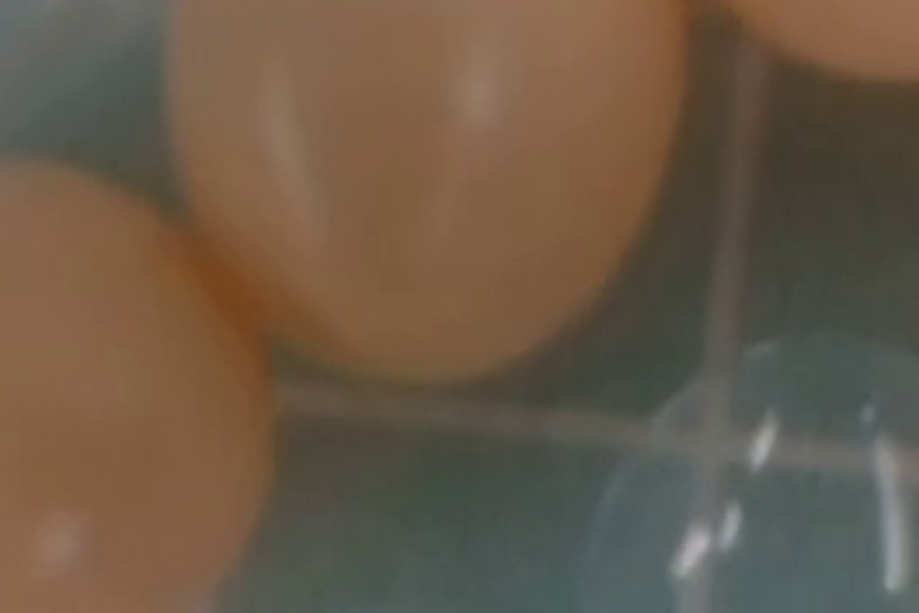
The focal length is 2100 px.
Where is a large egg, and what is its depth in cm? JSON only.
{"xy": [426, 19], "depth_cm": 16.1}
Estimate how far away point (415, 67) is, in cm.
16.2
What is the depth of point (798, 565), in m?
0.19
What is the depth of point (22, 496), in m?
0.17
